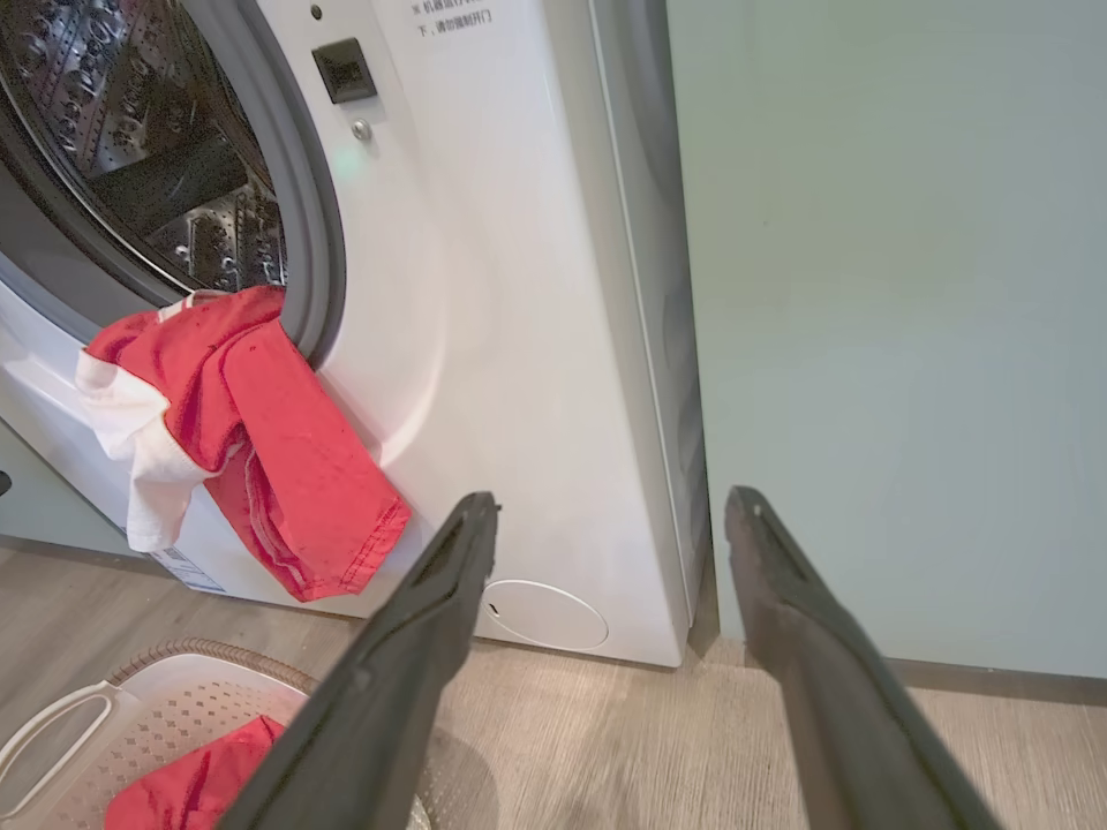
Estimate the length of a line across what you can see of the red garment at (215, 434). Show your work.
True span ≈ 26.1 cm
Edges: (144, 312), (312, 599)
Span in the image = sqrt((312 - 144)^2 + (599 - 312)^2) = 333 px
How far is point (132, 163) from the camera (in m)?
0.486
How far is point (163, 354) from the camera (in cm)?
38.2
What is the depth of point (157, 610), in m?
0.685
